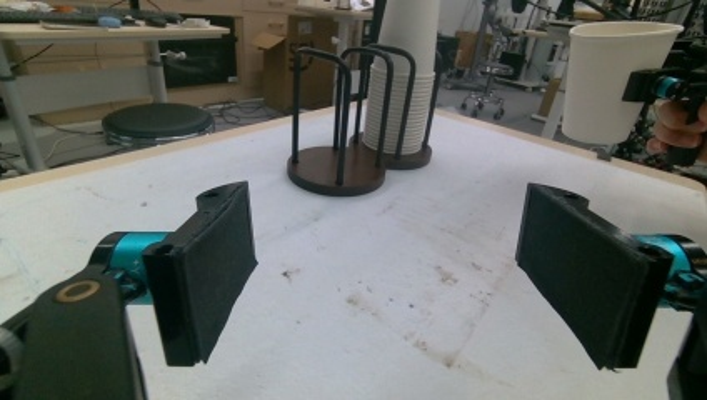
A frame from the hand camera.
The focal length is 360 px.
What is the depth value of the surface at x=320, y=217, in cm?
~32.4 centimetres
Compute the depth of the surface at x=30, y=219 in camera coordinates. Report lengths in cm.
~28.1 centimetres
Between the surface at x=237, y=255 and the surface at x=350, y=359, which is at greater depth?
The surface at x=350, y=359
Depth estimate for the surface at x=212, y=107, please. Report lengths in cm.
~283.9 centimetres
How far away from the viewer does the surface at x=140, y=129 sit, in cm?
~105.0 centimetres
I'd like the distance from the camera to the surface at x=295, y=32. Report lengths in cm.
~262.7 centimetres
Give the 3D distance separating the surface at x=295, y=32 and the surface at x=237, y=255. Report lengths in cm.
~284.7 centimetres
